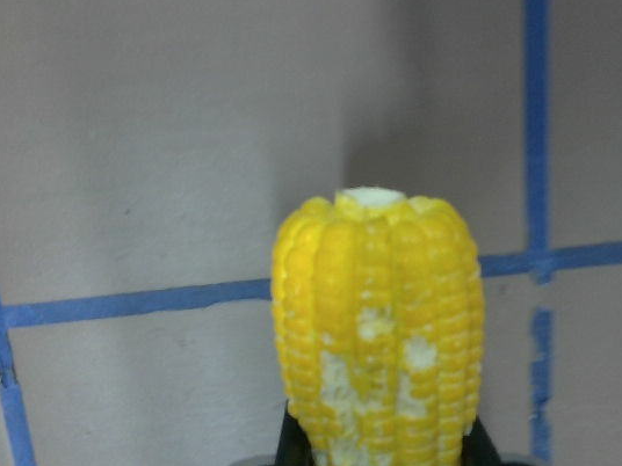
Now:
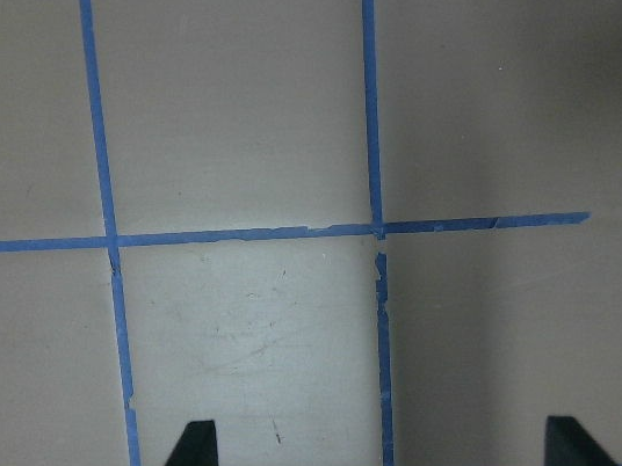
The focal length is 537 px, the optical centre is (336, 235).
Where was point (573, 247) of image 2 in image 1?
out of view
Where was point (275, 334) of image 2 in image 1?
out of view
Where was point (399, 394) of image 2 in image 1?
out of view
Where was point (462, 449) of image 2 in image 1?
out of view
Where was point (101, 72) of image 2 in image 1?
out of view
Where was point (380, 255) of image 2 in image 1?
hidden
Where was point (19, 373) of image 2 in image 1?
out of view
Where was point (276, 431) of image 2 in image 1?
out of view
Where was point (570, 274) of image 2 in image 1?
out of view
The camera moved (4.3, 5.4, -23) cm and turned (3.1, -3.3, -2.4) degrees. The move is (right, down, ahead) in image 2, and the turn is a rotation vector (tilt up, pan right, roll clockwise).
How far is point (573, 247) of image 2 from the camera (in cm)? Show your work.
In image 1: out of view, so can't triangulate
Depth ≈ 47.6 cm
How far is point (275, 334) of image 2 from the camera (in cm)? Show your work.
In image 1: out of view, so can't triangulate
Depth ≈ 49.4 cm
